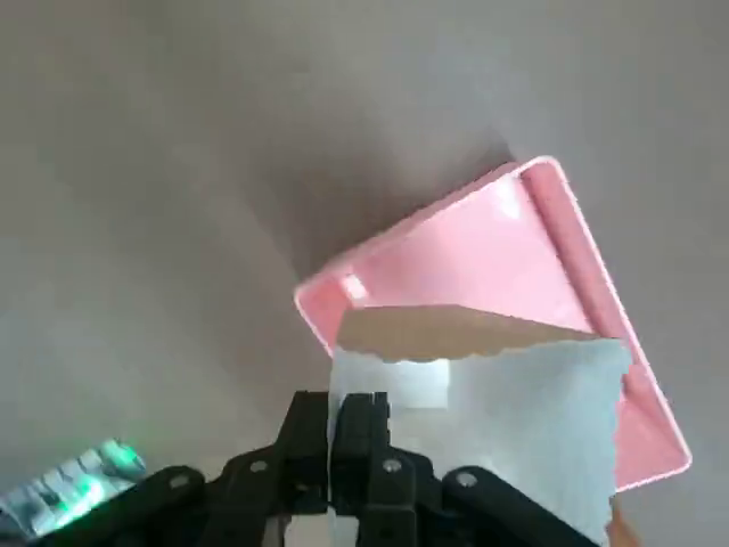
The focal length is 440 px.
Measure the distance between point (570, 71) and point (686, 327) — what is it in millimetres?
291

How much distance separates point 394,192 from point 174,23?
0.862 ft

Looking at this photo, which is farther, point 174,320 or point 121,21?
point 174,320

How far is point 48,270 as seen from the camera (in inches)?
20.25

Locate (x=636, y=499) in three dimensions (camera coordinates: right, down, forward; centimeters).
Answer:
(32.9, 27.2, 53.5)

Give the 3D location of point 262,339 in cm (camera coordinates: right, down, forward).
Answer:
(-12.3, 7.1, 51.4)

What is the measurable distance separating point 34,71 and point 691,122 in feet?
2.085

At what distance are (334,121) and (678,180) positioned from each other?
332 millimetres

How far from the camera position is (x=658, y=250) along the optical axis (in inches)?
17.17

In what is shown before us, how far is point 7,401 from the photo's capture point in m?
0.587

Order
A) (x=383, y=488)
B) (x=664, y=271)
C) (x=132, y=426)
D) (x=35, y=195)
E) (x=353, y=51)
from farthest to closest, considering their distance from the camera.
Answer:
(x=132, y=426) > (x=35, y=195) > (x=664, y=271) > (x=353, y=51) > (x=383, y=488)

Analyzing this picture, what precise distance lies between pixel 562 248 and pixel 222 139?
1.167 feet

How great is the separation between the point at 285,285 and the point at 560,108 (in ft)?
1.074

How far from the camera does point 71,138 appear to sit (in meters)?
0.460

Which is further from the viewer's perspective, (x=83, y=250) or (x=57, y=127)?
(x=83, y=250)

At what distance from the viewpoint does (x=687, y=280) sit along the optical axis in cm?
44.3

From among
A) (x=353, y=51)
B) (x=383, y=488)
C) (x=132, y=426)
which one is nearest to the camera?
(x=383, y=488)

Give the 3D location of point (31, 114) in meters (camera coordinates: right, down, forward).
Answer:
(-0.351, -0.171, 0.456)

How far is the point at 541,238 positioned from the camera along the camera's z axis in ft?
1.456

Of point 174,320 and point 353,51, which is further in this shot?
point 174,320

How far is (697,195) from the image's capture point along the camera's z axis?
16.36 inches

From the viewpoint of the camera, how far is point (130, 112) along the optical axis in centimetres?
44.5

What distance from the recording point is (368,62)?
1.338 ft
